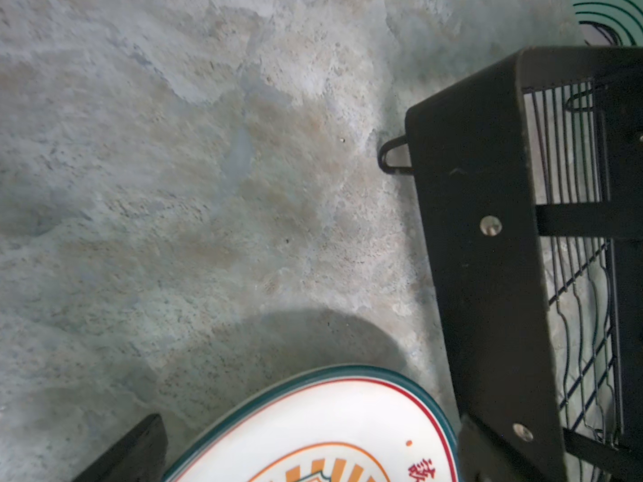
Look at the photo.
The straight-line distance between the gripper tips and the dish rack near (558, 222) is 11.5 cm.
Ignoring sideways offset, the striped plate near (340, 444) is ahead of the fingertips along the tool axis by 3.0 cm.
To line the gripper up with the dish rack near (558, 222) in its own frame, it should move 9.5 cm to the right and 4.7 cm up.
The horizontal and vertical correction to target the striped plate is 1.5 cm to the right and 5.3 cm down.
